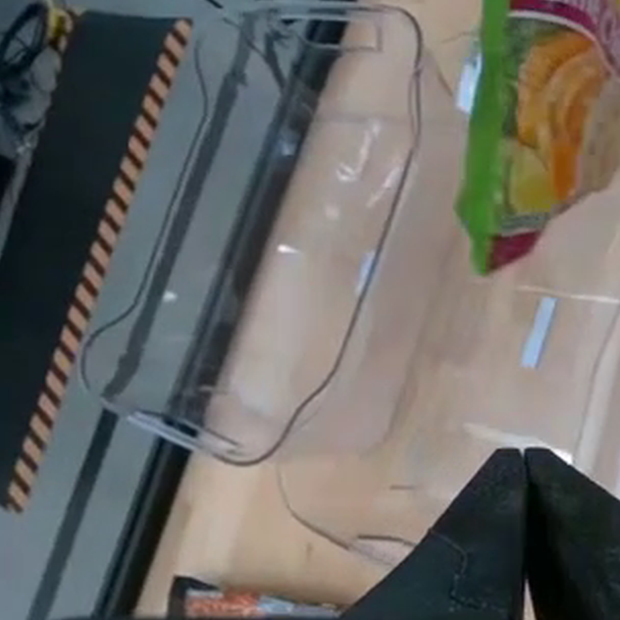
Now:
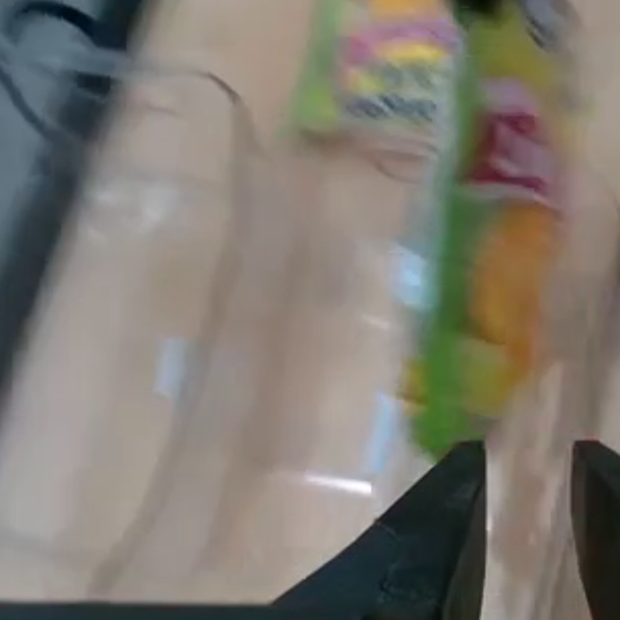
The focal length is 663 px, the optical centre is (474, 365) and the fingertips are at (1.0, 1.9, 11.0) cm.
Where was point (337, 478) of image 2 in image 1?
[497, 373]
